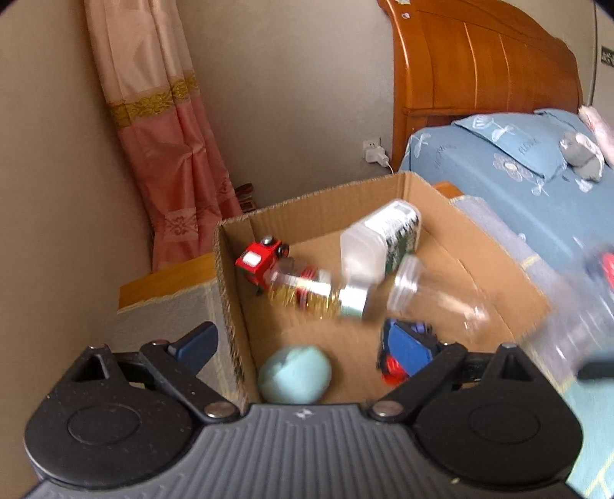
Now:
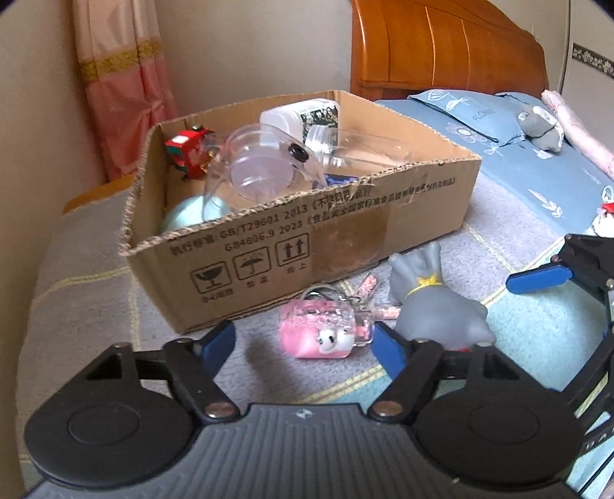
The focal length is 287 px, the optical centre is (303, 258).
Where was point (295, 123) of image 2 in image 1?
[381, 251]
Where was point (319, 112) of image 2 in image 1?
[402, 230]
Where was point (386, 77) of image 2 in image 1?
[430, 103]
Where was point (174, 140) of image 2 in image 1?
[245, 260]
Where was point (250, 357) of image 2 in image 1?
hidden
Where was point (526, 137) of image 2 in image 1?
[568, 166]
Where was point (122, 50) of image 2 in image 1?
[154, 91]
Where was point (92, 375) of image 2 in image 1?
on the gripper
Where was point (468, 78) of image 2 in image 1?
[509, 97]
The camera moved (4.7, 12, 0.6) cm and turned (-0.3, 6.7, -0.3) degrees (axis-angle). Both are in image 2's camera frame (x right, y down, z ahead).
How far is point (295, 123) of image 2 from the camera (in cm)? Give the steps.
Same point in image 1: (381, 251)
Lens distortion: too large to triangulate
Depth by eye ≈ 25.1 cm
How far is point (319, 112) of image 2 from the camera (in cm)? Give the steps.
Same point in image 1: (402, 230)
Lens distortion: too large to triangulate
Depth by eye ≈ 26.4 cm
